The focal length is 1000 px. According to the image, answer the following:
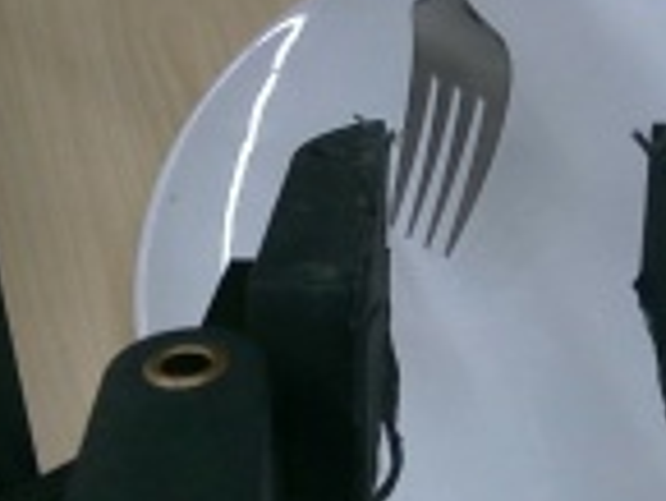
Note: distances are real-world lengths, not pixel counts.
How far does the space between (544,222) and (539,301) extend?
2.2 cm

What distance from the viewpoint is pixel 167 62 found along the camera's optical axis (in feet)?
1.063

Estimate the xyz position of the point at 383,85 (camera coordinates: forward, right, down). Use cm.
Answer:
(28.3, 1.5, -4.8)

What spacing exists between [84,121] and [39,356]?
0.260 feet

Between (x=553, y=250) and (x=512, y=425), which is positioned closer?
(x=512, y=425)

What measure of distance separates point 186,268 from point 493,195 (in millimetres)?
81

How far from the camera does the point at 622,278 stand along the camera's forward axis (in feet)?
0.786

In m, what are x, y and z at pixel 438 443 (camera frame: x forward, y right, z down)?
(0.228, 0.024, 0.043)

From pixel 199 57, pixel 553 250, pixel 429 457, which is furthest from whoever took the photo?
pixel 199 57

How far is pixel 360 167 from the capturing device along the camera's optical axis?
0.284 feet

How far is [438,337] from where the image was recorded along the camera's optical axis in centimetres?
24.3

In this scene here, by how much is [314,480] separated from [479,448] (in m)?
0.156

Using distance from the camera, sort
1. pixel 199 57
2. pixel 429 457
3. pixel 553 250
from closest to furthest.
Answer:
pixel 429 457 < pixel 553 250 < pixel 199 57

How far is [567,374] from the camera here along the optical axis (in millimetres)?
231

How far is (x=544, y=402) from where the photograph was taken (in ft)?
0.751

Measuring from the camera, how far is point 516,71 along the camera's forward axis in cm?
27.7

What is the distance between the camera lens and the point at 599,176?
0.255 m

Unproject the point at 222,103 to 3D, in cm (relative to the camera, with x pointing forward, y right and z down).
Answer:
(27.6, -3.0, -4.1)

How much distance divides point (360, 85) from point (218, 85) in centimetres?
4.0

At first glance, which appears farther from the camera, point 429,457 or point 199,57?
point 199,57

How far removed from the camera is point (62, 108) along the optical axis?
324 mm
